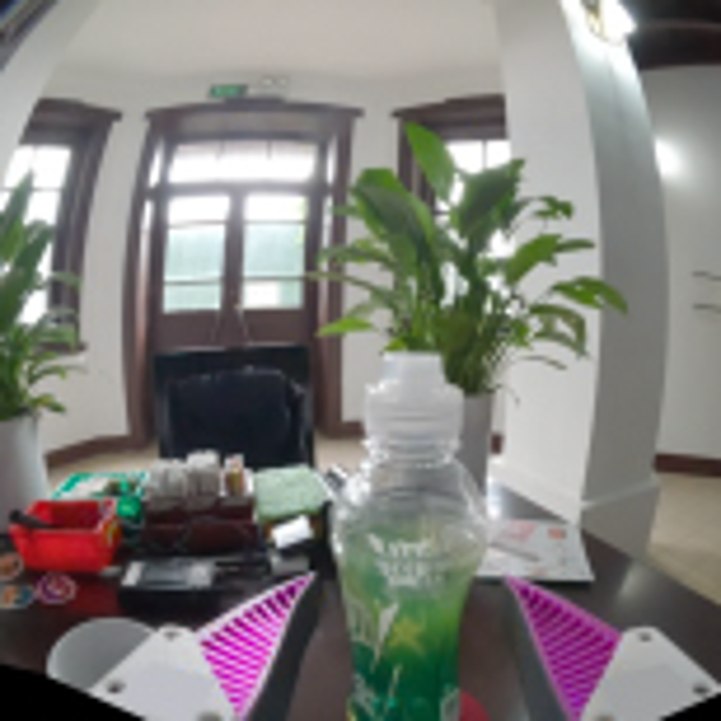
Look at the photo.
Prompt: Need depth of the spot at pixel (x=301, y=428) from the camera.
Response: 1.07 metres

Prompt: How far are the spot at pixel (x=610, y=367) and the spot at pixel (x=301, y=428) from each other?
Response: 1.07 metres

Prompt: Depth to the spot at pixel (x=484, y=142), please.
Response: 3.64 metres

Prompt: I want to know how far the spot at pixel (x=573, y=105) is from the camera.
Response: 1.21 metres

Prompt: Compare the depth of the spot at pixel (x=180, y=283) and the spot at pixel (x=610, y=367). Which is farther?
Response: the spot at pixel (x=180, y=283)

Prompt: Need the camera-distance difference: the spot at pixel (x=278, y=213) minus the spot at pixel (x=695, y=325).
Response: 1.49 metres

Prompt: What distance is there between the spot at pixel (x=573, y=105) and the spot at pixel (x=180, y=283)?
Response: 3.69 metres

